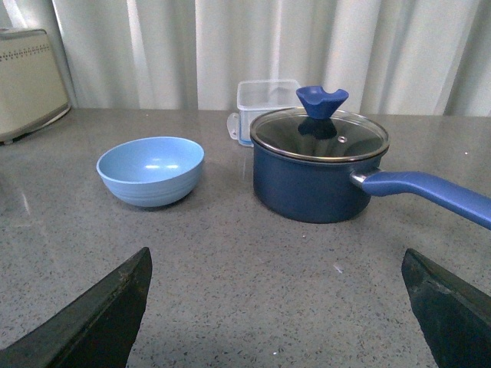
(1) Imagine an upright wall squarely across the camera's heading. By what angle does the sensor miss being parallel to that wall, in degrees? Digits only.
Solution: 31
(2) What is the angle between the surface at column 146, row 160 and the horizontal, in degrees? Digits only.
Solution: 62
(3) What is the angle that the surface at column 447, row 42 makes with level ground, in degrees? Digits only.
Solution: 86
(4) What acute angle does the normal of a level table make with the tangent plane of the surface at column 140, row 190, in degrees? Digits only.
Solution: 18
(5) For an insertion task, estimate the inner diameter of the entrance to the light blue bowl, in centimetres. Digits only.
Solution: 12.7
